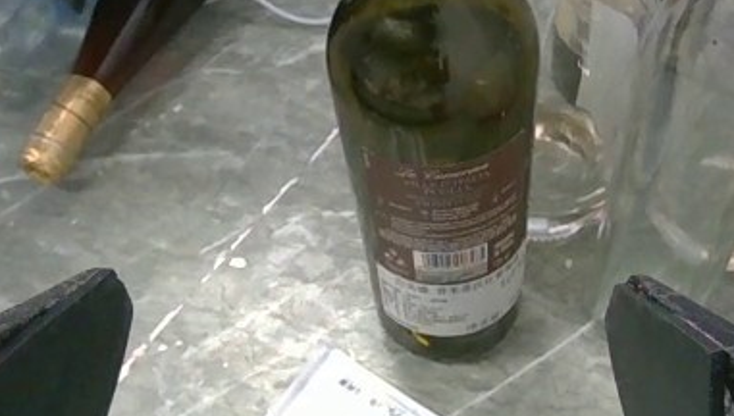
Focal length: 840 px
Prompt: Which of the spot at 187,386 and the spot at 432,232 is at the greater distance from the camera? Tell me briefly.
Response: The spot at 187,386, it's more distant.

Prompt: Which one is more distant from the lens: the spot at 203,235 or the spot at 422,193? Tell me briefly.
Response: My answer is the spot at 203,235.

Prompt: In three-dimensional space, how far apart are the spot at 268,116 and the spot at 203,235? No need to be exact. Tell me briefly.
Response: About 9cm.

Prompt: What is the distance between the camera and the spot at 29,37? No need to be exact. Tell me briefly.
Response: Estimated at 53cm.

